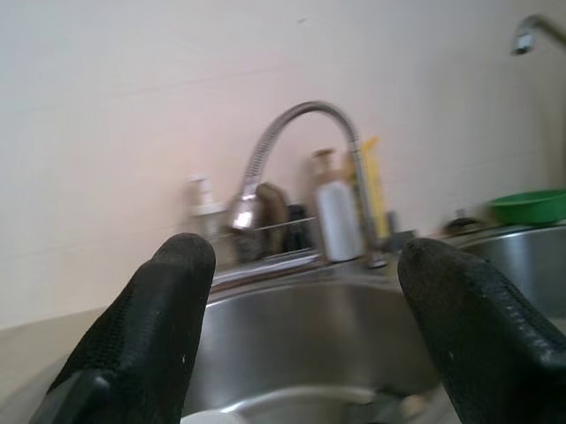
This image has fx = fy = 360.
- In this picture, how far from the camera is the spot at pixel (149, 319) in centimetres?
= 6.2
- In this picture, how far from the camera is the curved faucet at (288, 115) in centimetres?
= 46.2
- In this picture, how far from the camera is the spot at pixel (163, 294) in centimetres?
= 6.7
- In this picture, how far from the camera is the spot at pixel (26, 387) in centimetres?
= 35.4
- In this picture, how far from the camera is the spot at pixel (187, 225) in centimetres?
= 61.8
